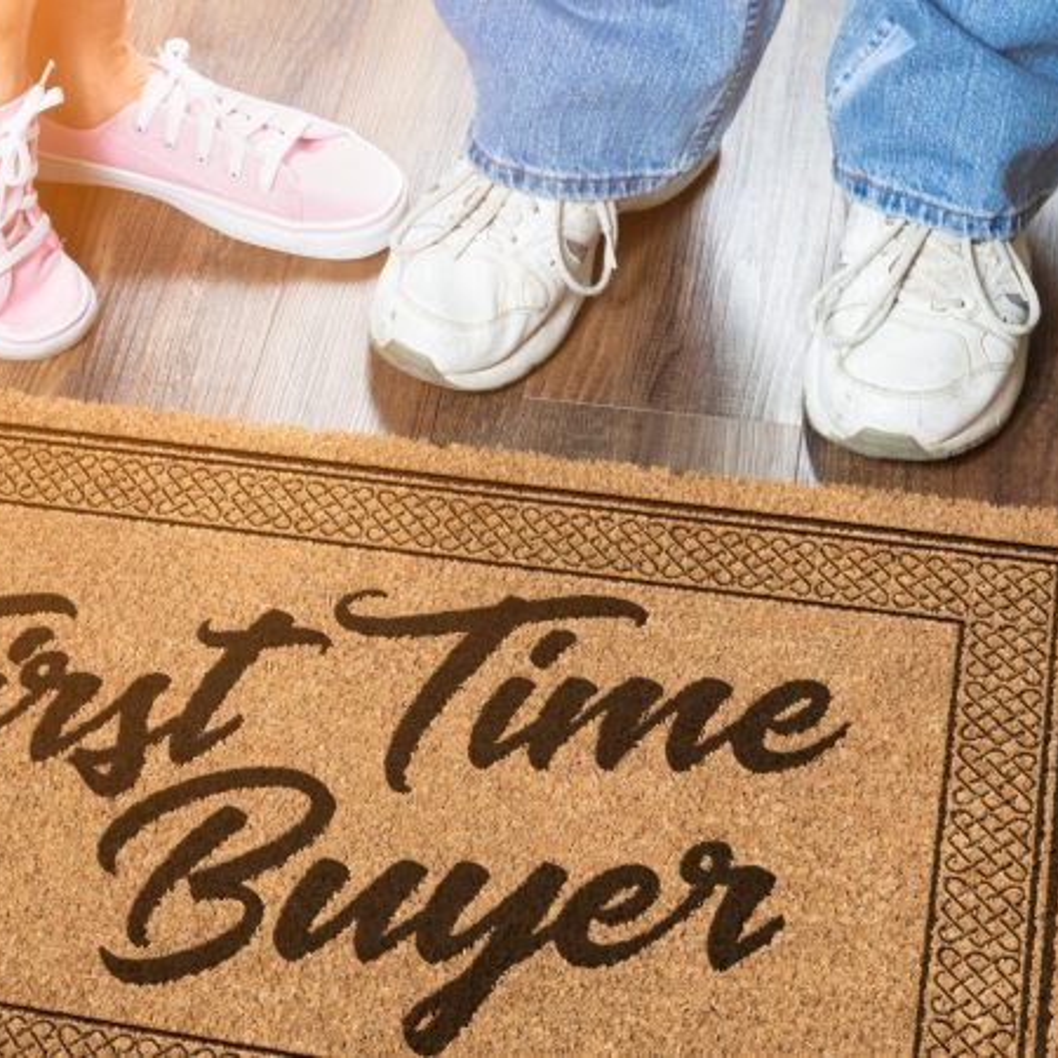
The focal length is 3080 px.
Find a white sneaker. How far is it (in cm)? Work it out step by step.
Position in the image: (492, 278)
Edge pixels: (372, 344), (706, 161)
Apparent span = √((706 - 372)² + (344 - 161)²) = 381 px
True span ≈ 20.0 cm
Depth = focal length × true span / apparent span = 3080 × 20.0 / 381 = 161.7 cm
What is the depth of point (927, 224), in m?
1.566
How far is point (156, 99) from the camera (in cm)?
172.0
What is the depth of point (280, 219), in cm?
171.2
